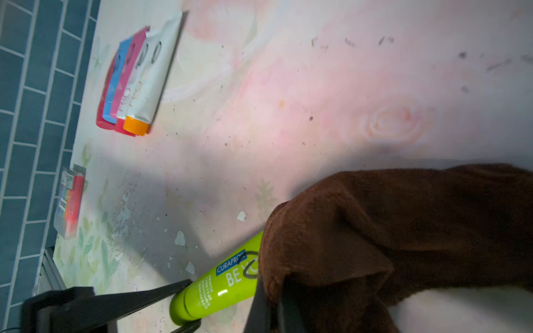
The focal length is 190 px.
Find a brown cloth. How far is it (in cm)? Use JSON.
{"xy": [397, 232], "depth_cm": 9.6}
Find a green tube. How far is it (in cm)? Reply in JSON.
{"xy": [228, 285], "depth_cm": 13.7}
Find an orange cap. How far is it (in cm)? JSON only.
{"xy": [135, 126], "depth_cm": 26.9}
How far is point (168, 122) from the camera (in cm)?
26.7
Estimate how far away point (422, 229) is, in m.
0.10
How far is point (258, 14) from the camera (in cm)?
19.8
